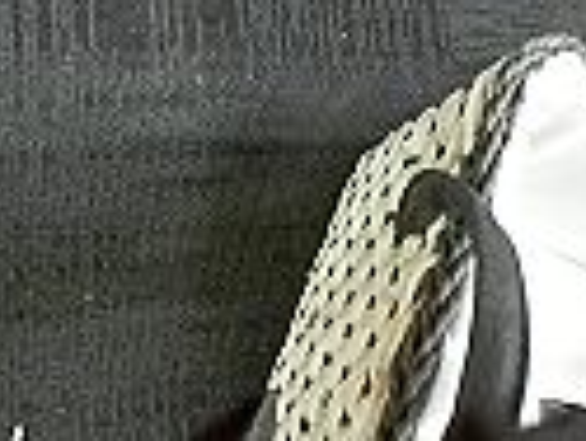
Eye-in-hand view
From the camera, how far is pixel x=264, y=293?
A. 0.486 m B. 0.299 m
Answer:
B
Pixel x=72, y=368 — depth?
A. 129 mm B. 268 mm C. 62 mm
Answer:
B
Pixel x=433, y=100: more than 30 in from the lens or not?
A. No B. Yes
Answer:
A
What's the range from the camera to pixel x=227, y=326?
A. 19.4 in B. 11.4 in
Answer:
B
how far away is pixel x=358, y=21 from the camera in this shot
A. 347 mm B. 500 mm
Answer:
A
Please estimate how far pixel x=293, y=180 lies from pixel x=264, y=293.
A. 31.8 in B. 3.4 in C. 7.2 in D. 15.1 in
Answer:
B
